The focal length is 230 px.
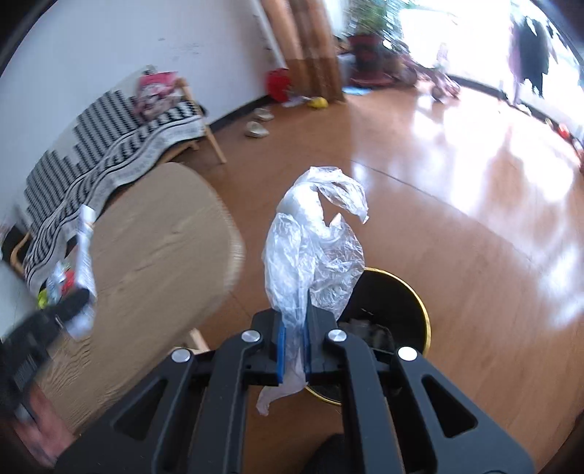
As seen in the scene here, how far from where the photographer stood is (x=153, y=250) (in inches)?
11.63

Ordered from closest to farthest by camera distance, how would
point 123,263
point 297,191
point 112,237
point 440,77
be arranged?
point 297,191, point 123,263, point 112,237, point 440,77

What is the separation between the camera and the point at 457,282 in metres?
0.548

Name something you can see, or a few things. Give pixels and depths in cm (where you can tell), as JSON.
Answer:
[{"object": "round light-wood table", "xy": [153, 263], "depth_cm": 27.7}, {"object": "black-and-white patterned cloth", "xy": [120, 153], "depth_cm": 88.5}, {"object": "crumpled clear plastic bag", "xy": [313, 240]}]

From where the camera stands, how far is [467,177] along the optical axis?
784 mm

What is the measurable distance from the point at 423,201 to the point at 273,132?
3.753ft

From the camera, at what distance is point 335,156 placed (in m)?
1.091

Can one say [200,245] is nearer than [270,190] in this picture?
Yes

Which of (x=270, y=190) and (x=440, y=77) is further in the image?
(x=440, y=77)

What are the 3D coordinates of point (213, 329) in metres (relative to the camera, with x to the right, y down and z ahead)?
(-0.266, 0.302, 0.675)

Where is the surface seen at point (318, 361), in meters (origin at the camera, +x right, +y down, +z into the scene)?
(0.009, 0.043, 0.069)

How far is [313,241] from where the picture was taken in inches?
4.83

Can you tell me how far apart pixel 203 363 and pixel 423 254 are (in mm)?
733

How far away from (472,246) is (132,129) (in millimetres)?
2049

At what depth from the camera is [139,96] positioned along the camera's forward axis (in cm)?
105.7

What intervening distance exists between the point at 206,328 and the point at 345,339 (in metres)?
0.733

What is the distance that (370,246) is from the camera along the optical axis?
71.6 centimetres

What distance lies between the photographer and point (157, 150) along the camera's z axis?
98.6cm
